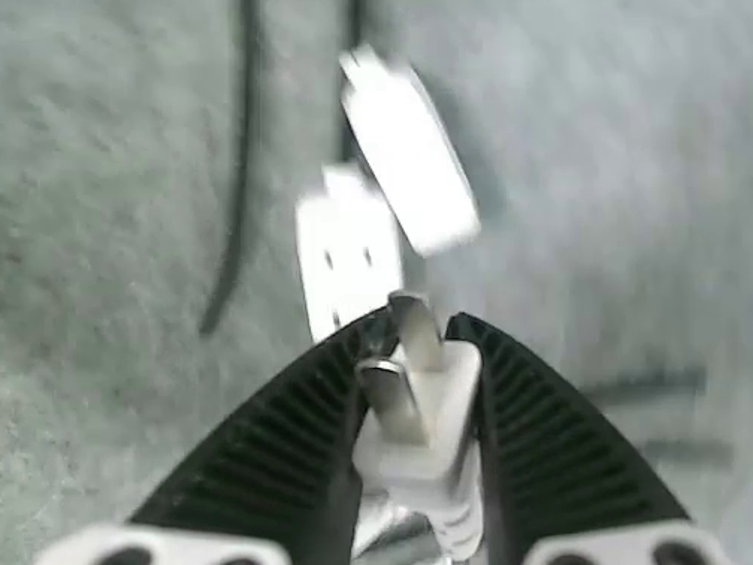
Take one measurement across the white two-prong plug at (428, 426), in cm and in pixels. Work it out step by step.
Actual span ≈ 1.7 cm
Edge pixels: (361, 427), (471, 426)
Span in pixels = sqrt((471 - 361)^2 + (427 - 426)^2) = 110 px
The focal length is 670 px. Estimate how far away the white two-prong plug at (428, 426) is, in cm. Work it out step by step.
Distance from the camera = focal length * actual span / span in pixels = 670 * 1.7 / 110 = 10.4 cm
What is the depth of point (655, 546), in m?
0.074
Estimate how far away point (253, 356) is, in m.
0.241
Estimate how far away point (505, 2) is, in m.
0.196
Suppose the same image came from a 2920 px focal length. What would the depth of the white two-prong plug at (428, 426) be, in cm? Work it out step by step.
Distance from the camera = focal length * actual span / span in pixels = 2920 * 1.7 / 110 = 45.1 cm
